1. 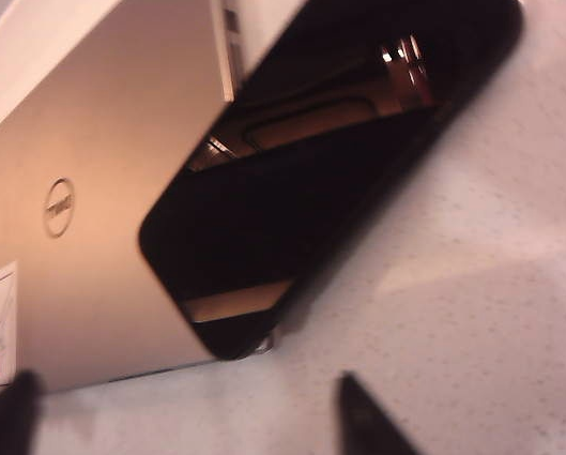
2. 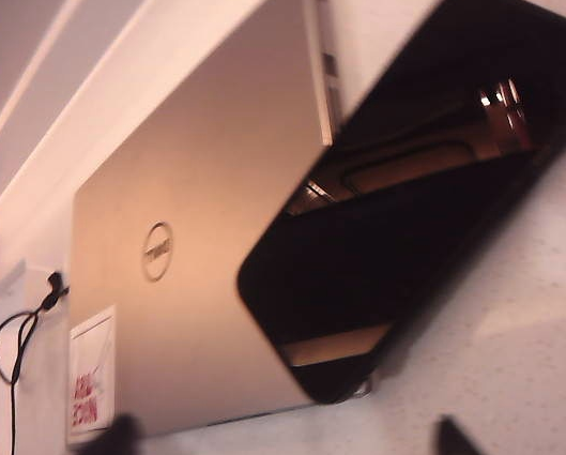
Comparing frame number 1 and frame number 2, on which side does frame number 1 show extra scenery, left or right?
right
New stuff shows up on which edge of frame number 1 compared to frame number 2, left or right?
right
